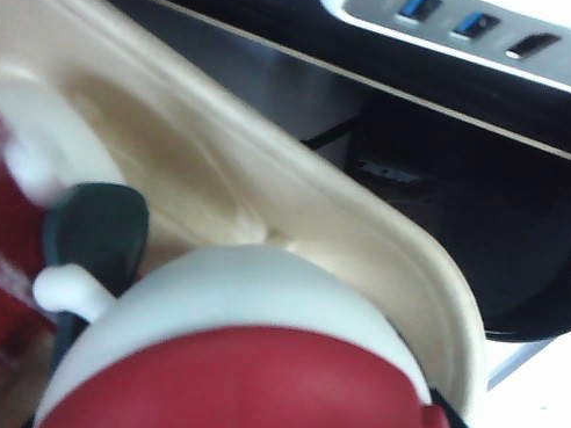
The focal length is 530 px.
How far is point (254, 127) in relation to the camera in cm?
12.0

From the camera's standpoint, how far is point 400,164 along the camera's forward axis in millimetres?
162

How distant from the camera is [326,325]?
0.262 feet

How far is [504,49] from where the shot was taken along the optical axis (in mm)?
98

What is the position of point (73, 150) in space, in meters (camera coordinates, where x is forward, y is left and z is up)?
(0.109, 0.043, 0.013)

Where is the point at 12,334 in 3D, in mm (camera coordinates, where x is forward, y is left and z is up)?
(111, 56, -24)

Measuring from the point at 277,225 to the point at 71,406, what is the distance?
86 mm

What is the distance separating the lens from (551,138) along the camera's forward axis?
0.441ft

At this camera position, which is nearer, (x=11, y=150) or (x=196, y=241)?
(x=11, y=150)

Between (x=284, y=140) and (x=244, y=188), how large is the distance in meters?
0.028

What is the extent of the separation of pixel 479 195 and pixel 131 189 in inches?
4.06

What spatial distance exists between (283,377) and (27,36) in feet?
0.363

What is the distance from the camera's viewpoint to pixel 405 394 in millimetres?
78

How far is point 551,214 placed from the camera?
0.523ft

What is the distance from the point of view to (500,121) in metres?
0.134

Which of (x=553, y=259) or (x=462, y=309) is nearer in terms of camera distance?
(x=462, y=309)

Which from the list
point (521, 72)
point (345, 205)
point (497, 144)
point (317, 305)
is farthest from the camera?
point (497, 144)

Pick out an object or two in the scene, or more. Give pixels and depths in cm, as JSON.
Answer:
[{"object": "red cap", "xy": [241, 382], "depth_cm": 7.1}, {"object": "USB hub", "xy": [496, 11], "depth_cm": 8.5}]
